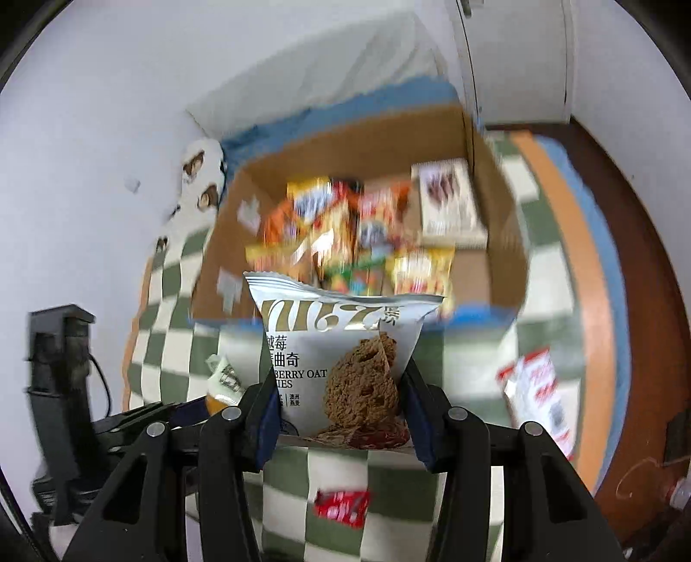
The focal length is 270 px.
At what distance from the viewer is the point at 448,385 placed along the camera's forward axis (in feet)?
0.777

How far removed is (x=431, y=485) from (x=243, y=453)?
0.240 m

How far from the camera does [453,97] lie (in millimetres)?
931

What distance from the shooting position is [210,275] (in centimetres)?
30.9

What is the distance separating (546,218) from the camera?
0.773 ft

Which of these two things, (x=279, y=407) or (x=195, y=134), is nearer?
(x=279, y=407)

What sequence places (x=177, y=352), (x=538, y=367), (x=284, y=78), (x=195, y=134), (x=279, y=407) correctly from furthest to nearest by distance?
(x=195, y=134) → (x=284, y=78) → (x=177, y=352) → (x=538, y=367) → (x=279, y=407)

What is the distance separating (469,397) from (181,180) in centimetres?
164.9

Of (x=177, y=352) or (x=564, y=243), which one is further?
(x=177, y=352)

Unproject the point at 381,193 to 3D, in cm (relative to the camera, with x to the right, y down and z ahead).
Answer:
(4.4, -11.8, 29.6)

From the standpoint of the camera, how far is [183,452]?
6.2cm

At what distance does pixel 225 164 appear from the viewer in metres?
1.284

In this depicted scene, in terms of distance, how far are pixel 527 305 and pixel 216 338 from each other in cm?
41.4

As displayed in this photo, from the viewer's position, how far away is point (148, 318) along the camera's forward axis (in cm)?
47.3

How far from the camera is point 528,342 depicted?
8.47 inches

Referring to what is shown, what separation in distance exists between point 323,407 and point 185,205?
4.740ft

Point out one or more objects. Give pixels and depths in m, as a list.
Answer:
- small red packet (343, 506): 0.218 m
- silver cookie packet (340, 341): 0.097 m

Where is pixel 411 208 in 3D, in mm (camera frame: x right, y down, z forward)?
(86, -110, 320)
